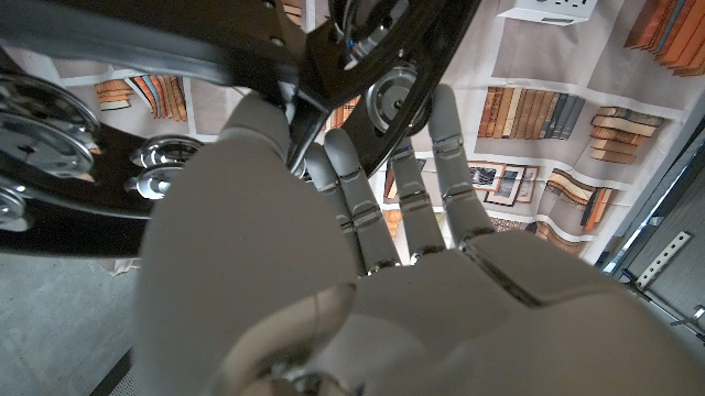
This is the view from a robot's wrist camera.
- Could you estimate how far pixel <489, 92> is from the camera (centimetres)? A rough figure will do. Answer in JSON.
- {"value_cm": 56}
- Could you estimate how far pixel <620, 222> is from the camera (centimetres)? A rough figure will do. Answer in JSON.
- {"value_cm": 63}
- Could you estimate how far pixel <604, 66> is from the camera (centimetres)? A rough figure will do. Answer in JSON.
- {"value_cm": 50}
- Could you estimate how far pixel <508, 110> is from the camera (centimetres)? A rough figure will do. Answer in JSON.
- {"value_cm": 57}
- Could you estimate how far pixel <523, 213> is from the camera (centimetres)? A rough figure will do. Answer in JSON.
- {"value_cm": 65}
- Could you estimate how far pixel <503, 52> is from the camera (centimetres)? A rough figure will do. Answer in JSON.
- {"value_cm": 53}
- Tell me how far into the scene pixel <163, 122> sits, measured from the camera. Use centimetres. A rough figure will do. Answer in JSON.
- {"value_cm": 65}
